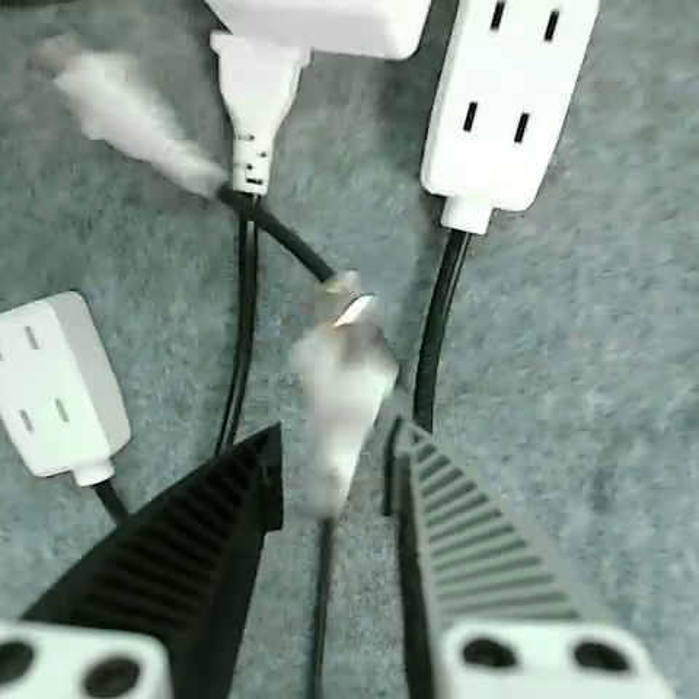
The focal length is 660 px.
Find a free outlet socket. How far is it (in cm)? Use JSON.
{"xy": [511, 93], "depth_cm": 15.3}
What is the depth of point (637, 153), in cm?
16.8
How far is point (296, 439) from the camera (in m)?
0.197
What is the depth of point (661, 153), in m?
0.167
